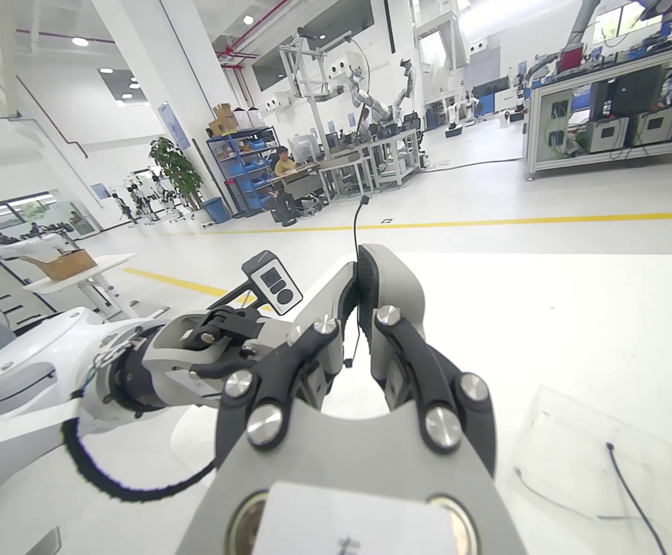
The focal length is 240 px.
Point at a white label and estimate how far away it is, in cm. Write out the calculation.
Pixel: (304, 519)
Edge pixels: (262, 518), (450, 518)
Span in pixels = 450 - 262 = 188 px
Real span ≈ 3.5 cm
Depth = focal length * real span / span in pixels = 240 * 3.5 / 188 = 4.5 cm
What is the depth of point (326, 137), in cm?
417.7
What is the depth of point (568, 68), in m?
2.401
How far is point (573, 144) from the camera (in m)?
2.497
